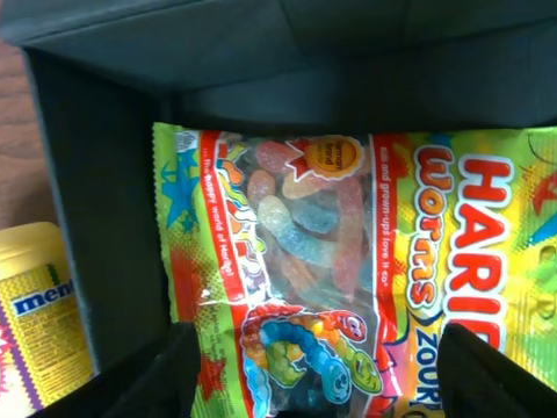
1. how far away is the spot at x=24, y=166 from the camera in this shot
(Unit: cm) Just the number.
21.3
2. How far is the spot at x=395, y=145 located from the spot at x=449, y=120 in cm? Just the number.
3.5
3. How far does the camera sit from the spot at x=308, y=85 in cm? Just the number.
17.2
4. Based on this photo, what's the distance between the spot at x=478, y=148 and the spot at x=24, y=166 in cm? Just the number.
22.5
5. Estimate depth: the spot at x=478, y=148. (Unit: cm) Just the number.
14.6
